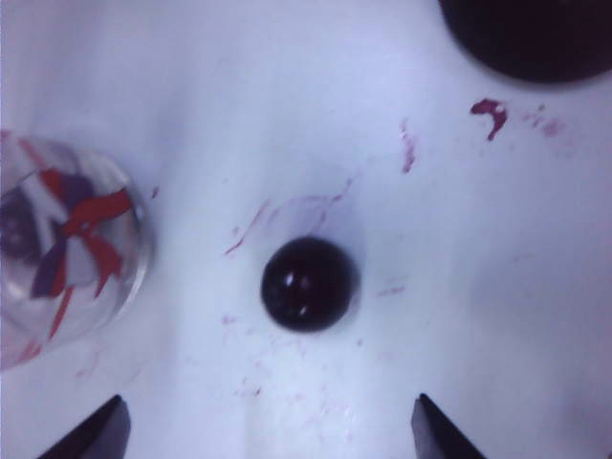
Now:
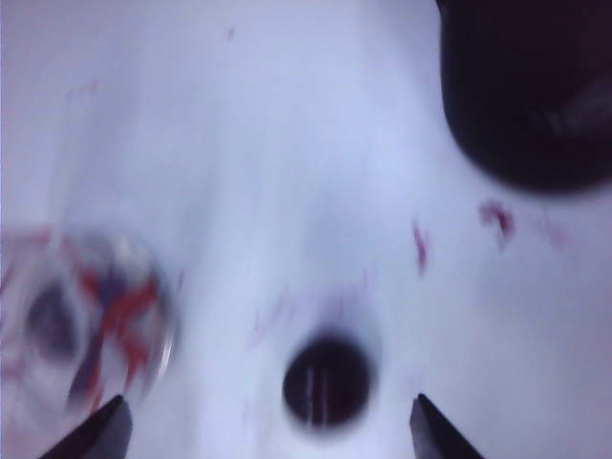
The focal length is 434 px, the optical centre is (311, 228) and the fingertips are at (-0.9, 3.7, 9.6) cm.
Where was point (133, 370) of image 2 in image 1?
[104, 282]
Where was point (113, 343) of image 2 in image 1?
[80, 250]
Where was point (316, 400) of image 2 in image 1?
[296, 300]
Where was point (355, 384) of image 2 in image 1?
[337, 285]
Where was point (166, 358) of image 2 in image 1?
[141, 276]
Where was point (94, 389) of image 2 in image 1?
[58, 296]
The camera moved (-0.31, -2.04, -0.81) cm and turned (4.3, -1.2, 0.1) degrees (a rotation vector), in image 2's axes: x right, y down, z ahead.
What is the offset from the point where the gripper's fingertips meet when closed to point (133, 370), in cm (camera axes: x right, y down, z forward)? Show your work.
Match in image 1: (104, 282)
Lens distortion: small
With the camera's turn undone = (104, 282) rotated by (-4.3, 1.2, -0.1) degrees = (113, 315)
Parallax in y = 315 - 370 = -55 px
Pixels from centre = 315 - 228 = 87 px
Depth = (focal length · move down - pixels from centre · move ahead) / parallax = (434 · (-2.04) - 87 · (-0.81)) / (-55) = (-885.36 - (-70.47)) / (-55) = -814.89 / (-55) = 14.8 cm
Right of the camera = (x - centre x) · depth / focal length = (133 - 311) · 14.8 / 434 = -6.1 cm
Down from the camera = (y - centre y) · depth / focal length = (370 - 228) · 14.8 / 434 = 4.8 cm
Offset = (right, down, depth) - fingertips = (-6.1, 4.8, 14.8) - (-0.9, 3.7, 9.6) = (-5.2, 1.1, 5.2) cm
Between the fingers? no
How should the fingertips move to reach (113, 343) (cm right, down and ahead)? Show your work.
Match in image 1: (80, 250)
Lens distortion: small
With the camera's turn undone = (80, 250) rotated by (-4.3, 1.2, -0.1) degrees = (90, 283)
Parallax in y = 283 - 343 = -60 px
Pixels from centre = 283 - 228 = 55 px
Depth = (focal length · move down - pixels from centre · move ahead) / parallax = (434 · (-2.04) - 55 · (-0.81)) / (-60) = (-885.36 - (-44.55)) / (-60) = -840.81 / (-60) = 14.0 cm
Right of the camera = (x - centre x) · depth / focal length = (113 - 311) · 14.0 / 434 = -6.4 cm
Down from the camera = (y - centre y) · depth / focal length = (343 - 228) · 14.0 / 434 = 3.7 cm
Offset = (right, down, depth) - fingertips = (-6.4, 3.7, 14.0) - (-0.9, 3.7, 9.6) = (-5.5, 0.0, 4.4) cm
Between the fingers? no
